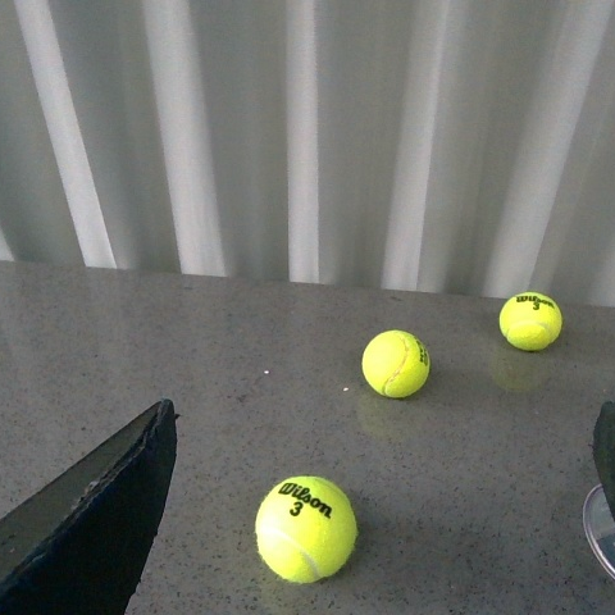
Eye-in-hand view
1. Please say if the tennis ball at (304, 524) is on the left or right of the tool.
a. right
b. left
b.
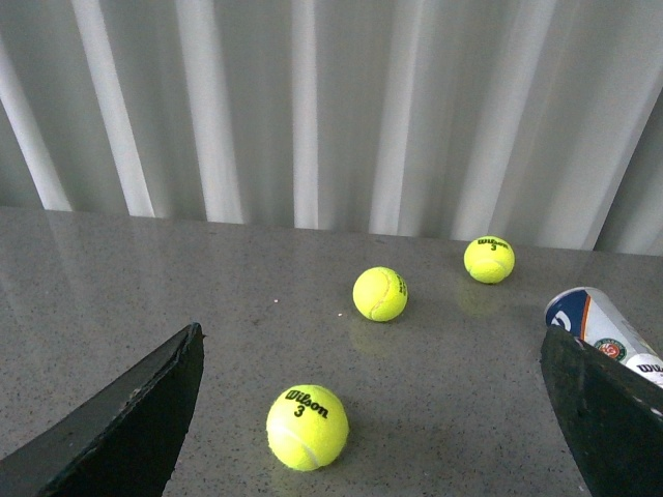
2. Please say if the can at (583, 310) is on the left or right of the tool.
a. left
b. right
b.
